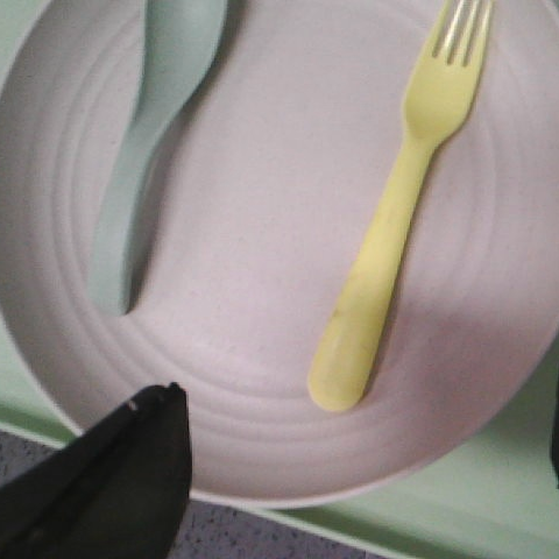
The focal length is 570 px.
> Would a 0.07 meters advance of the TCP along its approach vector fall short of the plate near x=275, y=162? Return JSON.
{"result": true}
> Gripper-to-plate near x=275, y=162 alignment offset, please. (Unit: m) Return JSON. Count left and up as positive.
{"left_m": 0.037, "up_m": 0.029}
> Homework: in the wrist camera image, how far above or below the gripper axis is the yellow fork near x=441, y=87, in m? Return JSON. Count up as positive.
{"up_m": 0.057}
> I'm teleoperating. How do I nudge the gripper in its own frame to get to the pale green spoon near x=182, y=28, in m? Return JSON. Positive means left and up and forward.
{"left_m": 0.075, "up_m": 0.079, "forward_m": 0.155}
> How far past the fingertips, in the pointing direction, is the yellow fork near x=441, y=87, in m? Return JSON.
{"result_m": 0.132}
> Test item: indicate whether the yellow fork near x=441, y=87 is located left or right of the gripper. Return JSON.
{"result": "right"}
